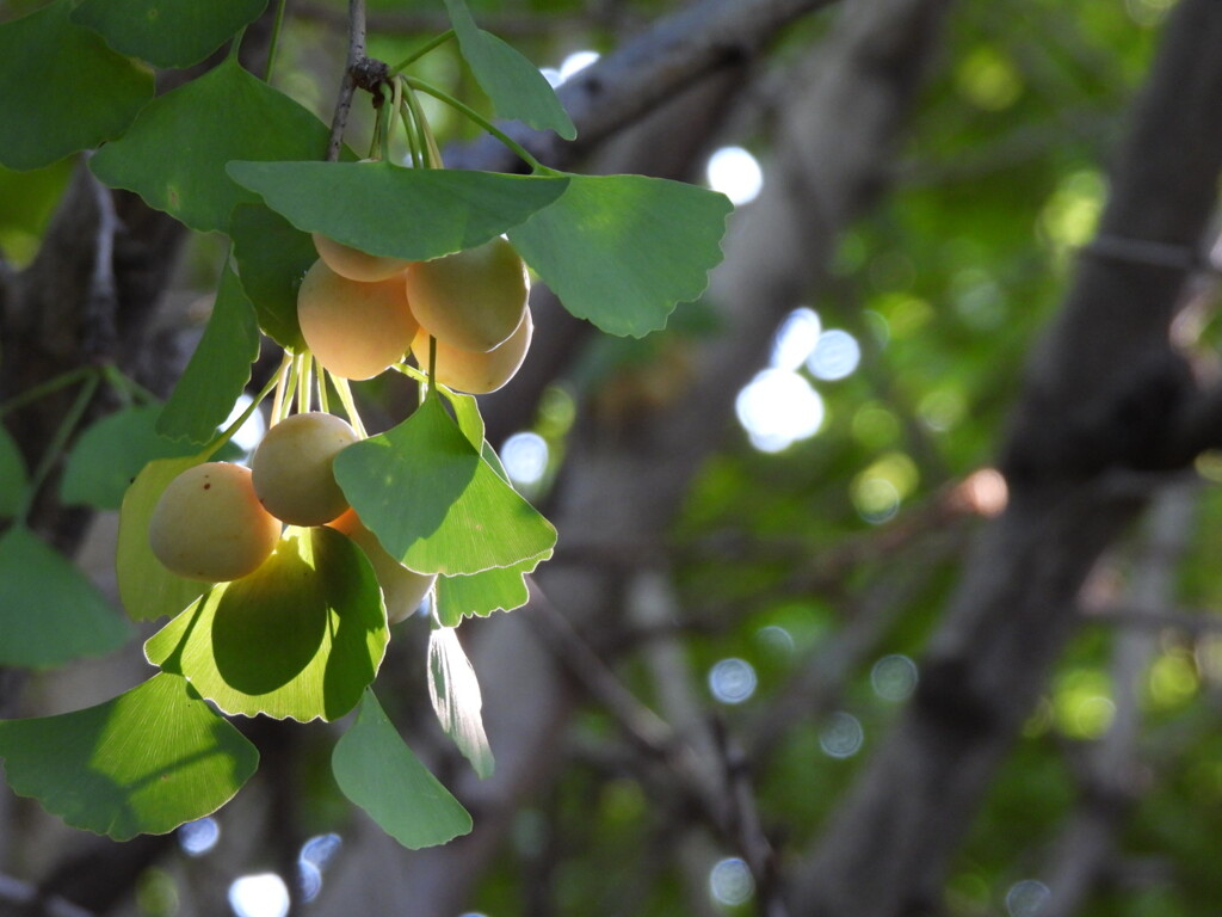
the small green leaf at (397, 203) measured length = 0.06 m
the cluster of ginkgo fruit at (307, 444) measured length = 0.09 m
the small green leaf at (397, 203) distance from viewpoint = 0.32 m
